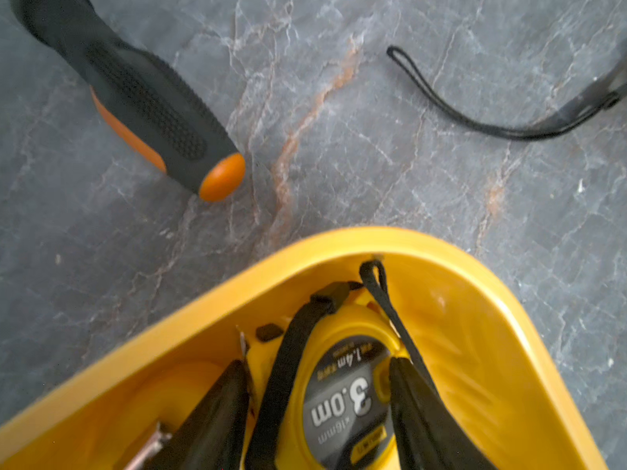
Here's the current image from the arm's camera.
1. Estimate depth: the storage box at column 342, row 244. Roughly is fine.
60 millimeters.
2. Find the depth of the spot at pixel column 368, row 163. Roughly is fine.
130 millimeters.
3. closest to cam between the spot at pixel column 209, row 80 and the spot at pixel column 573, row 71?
The spot at pixel column 209, row 80.
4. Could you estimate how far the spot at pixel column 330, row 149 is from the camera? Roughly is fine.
127 millimeters.
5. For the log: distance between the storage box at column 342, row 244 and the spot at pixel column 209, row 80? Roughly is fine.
106 millimeters.
